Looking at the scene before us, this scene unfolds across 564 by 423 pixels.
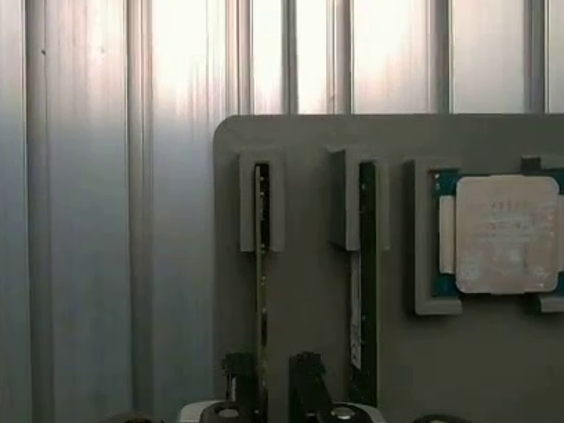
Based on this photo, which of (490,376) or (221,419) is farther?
(490,376)

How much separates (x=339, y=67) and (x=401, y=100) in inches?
1.10

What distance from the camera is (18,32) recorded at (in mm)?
202

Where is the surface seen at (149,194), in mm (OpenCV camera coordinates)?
(-52, -7, 211)

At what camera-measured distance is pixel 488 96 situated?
22.3cm

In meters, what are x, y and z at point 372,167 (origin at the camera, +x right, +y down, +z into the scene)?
(0.030, -0.015, 0.186)

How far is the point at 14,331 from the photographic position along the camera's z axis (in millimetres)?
207

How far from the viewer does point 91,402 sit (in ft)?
0.69

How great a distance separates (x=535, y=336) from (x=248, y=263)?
11.6 centimetres

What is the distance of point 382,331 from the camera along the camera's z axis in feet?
0.70

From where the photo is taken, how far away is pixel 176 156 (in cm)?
21.1

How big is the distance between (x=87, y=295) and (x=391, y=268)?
0.389ft

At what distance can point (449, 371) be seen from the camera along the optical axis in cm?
21.8

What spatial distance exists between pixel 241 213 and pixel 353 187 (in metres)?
0.04

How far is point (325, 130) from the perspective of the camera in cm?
21.1

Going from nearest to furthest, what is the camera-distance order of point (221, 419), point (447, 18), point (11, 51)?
1. point (221, 419)
2. point (11, 51)
3. point (447, 18)

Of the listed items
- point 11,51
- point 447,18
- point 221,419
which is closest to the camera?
point 221,419

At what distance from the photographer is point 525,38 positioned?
0.23 meters

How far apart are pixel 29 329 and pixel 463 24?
0.692 ft

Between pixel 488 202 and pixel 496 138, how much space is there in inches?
1.19

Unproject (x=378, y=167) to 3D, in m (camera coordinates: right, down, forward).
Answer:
(0.032, -0.015, 0.185)

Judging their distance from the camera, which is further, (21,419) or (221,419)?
(21,419)
